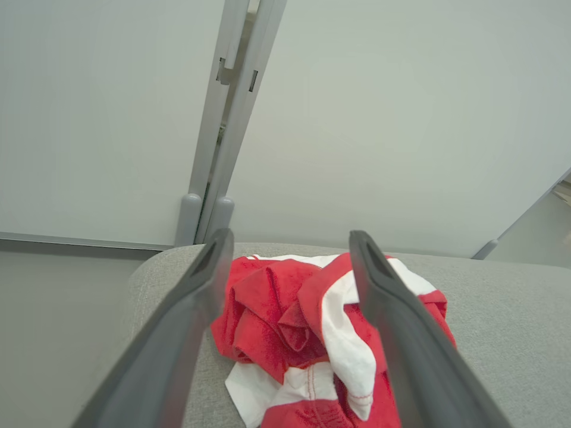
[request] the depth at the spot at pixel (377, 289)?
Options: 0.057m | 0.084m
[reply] 0.084m
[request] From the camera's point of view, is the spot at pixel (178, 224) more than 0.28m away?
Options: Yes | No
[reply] Yes
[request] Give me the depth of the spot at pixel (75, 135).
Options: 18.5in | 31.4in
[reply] 18.5in
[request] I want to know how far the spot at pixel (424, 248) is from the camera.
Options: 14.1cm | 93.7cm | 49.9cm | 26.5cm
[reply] 93.7cm
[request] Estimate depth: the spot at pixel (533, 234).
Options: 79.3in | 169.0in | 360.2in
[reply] 79.3in
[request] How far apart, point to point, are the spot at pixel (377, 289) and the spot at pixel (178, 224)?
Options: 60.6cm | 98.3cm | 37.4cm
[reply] 60.6cm
